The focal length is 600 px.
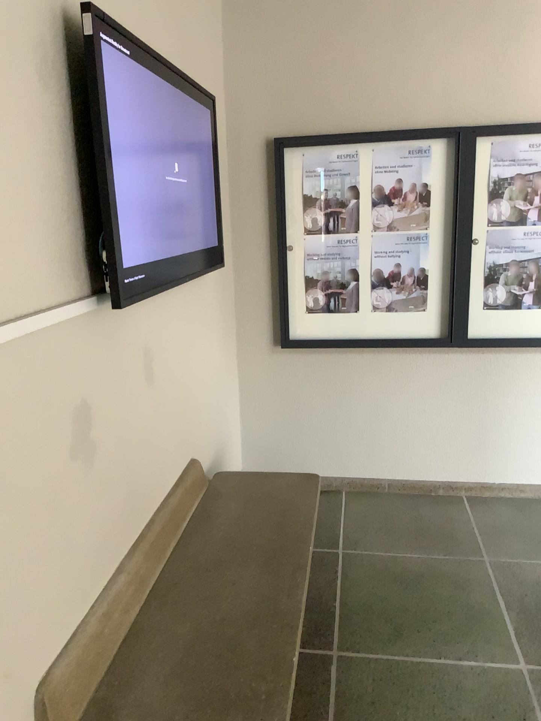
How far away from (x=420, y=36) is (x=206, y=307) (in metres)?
1.71

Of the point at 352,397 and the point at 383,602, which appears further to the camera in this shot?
the point at 352,397

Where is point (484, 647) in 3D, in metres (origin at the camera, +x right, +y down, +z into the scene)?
(0.80, 1.10, 2.25)

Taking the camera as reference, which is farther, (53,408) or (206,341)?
(206,341)

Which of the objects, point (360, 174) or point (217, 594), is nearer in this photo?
point (217, 594)

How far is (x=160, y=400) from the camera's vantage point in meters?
2.22

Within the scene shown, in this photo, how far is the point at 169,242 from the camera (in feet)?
6.60

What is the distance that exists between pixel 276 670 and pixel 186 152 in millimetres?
1732

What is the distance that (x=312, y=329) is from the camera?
3393 millimetres

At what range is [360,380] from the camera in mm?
3430

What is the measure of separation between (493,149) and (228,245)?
146 cm

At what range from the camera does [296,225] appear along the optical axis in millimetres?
3254

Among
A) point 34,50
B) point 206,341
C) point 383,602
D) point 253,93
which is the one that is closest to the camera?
point 34,50

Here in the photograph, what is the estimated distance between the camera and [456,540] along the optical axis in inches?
116

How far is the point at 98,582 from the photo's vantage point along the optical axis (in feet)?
5.56

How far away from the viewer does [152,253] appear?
6.15 feet

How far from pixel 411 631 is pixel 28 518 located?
1.65 meters

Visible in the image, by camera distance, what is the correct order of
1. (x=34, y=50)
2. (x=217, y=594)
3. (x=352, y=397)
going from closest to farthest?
(x=34, y=50) < (x=217, y=594) < (x=352, y=397)

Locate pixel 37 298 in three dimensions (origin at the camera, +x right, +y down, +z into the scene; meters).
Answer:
(-0.52, -0.12, 1.35)

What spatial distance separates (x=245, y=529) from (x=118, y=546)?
0.57m

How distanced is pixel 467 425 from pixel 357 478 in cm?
70

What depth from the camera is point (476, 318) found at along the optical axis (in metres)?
3.25

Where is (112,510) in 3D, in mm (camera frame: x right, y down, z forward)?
(-463, 465, 1778)
